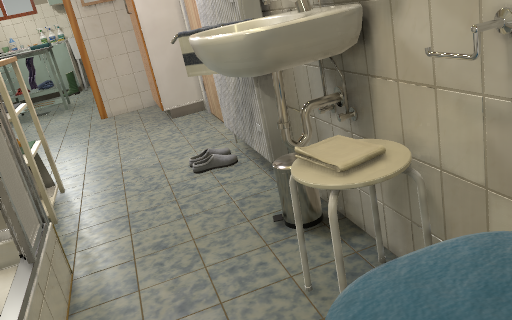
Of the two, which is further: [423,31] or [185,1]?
[185,1]

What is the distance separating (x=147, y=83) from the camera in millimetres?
4947

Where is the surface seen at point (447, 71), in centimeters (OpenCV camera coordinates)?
(43.3, -20.0, 102.9)

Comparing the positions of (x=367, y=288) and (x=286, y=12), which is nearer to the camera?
(x=367, y=288)

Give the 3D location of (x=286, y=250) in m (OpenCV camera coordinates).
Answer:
(0.113, 0.337, 1.692)

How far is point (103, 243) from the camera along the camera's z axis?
2.058 meters

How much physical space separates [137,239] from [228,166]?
813 mm

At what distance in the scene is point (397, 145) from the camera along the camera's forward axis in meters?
1.226

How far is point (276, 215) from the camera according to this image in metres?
1.900

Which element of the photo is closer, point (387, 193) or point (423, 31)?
point (423, 31)

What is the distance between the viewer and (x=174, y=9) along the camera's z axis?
13.012 feet

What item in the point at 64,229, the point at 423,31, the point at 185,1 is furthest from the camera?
the point at 185,1

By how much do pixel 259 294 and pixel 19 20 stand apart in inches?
304.13

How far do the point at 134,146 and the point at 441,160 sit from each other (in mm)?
2796

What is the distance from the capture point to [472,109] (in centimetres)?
98.9

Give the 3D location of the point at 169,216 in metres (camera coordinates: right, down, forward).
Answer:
(-0.416, 0.272, 2.188)

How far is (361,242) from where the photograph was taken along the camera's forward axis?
1.641m

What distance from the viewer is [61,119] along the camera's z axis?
5.415 metres

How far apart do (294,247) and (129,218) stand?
3.141 feet

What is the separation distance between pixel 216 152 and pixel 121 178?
2.072ft

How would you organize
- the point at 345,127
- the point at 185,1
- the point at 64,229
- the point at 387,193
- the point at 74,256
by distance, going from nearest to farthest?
the point at 387,193, the point at 345,127, the point at 74,256, the point at 64,229, the point at 185,1

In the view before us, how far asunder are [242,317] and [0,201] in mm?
807

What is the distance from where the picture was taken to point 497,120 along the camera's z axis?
931 millimetres
